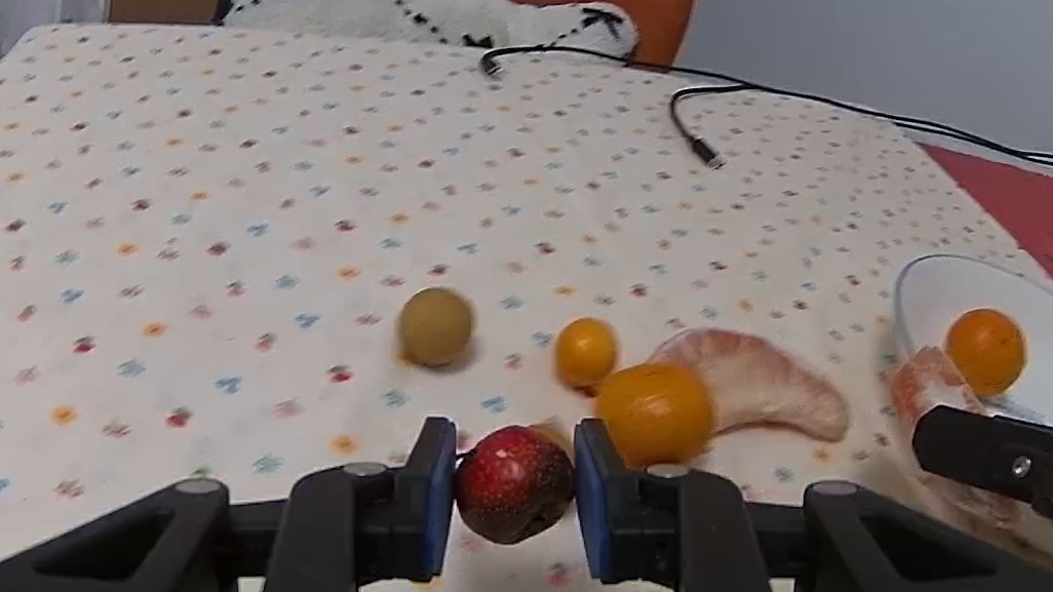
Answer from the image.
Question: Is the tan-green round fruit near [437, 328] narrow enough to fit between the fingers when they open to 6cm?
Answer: yes

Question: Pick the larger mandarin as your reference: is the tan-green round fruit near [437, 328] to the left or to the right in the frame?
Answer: left

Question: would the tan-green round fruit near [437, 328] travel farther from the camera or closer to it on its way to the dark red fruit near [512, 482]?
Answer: closer

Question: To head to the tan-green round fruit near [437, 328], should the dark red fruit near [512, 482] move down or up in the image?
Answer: up

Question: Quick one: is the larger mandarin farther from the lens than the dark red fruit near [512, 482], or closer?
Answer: farther

